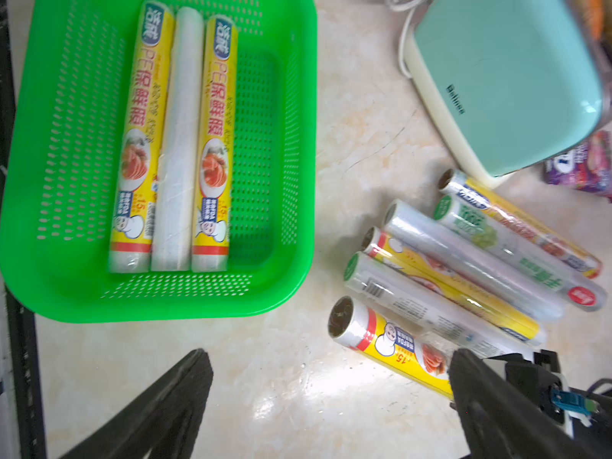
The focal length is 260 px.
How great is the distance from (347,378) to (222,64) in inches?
16.48

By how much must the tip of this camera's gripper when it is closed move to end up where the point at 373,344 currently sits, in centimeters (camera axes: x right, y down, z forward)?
(5.7, 5.5, 14.7)

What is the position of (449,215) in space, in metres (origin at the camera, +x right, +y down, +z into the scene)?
(0.208, -0.019, 0.351)

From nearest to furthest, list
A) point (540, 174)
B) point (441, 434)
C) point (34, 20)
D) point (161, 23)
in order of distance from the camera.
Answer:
point (34, 20), point (161, 23), point (441, 434), point (540, 174)

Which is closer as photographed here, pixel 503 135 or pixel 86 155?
pixel 86 155

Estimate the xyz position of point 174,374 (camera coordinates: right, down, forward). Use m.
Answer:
(-0.039, 0.041, 0.083)

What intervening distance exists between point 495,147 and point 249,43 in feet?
1.232

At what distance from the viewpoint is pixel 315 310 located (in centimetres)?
35.8

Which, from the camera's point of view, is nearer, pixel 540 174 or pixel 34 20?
pixel 34 20

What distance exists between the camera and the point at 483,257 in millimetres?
356

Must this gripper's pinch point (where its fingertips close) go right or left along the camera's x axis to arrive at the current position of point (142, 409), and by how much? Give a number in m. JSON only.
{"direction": "left", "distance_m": 0.050}

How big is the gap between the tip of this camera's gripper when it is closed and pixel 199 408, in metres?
0.048

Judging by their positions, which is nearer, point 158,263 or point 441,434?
point 158,263

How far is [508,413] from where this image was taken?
6.4 centimetres

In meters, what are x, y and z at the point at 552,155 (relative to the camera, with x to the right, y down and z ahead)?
(0.307, -0.087, 0.289)

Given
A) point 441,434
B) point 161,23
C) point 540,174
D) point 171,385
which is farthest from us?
point 540,174

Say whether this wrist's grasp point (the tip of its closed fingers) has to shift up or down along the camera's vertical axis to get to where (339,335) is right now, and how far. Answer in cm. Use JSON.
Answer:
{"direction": "down", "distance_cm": 4.7}

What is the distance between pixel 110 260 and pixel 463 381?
12.97 inches

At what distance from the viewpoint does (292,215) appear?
0.985ft

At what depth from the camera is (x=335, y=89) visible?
38.7 cm

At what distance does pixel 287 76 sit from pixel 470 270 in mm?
367

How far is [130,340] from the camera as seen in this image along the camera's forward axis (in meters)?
0.328

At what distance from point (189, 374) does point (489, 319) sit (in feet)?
1.365

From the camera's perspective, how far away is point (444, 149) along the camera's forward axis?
405 millimetres

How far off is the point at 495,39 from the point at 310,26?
0.708 feet

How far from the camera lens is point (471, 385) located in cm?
8.1

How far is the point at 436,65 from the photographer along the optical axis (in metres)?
0.354
